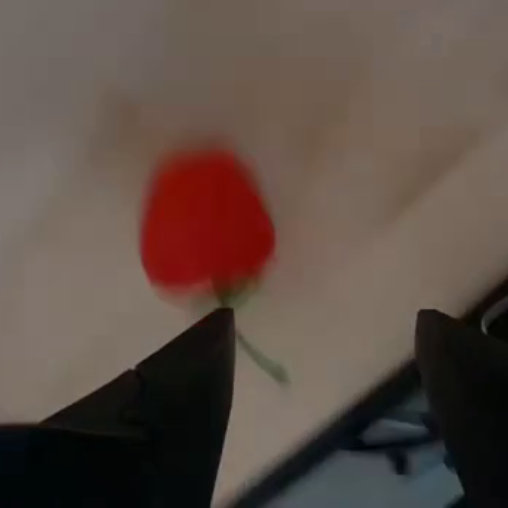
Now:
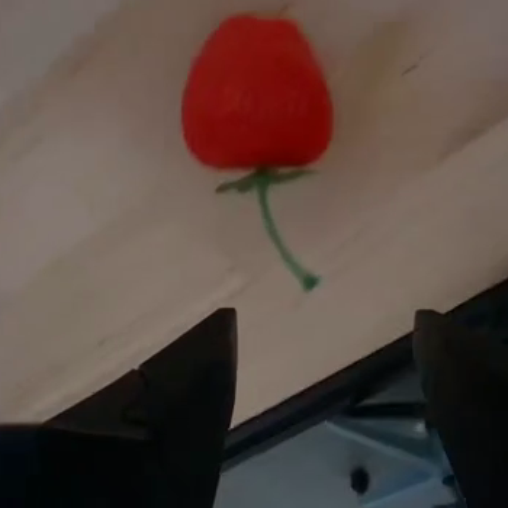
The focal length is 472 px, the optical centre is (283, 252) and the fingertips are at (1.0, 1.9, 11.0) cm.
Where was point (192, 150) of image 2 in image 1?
[153, 280]
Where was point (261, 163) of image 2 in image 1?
[216, 276]
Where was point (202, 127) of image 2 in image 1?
[159, 257]
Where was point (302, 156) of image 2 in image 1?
[253, 261]
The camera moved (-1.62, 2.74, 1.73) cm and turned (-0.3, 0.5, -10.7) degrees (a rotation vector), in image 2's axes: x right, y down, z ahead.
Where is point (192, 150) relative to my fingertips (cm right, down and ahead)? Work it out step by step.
In image 1: (153, 280)
Lens distortion: small
Without the rotation = (153, 280) rotated by (0.3, -0.5, 10.7) degrees = (146, 253)
Disparity in y = 253 − 150 = 103 px
Pixels from centre = 253 − 252 = 1 px
Depth = (focal length × move down − pixels from centre × move ahead) ÷ disparity = (472 × 2.74 − 1 × 1.73) ÷ 103 = (1293.28 − 1.73) ÷ 103 = 1291.55 ÷ 103 = 12.5 cm
Right of the camera = (x − centre x) × depth ÷ focal length = (192 − 283) × 12.5 ÷ 472 = -2.4 cm
Down from the camera = (y − centre y) × depth ÷ focal length = (150 − 252) × 12.5 ÷ 472 = -2.7 cm
From the fingertips = (right, down, depth) − fingertips = (-2.4, -2.7, 12.5) − (1.0, 1.9, 11.0) = (-3.4, -4.6, 1.5) cm
Between the fingers? no
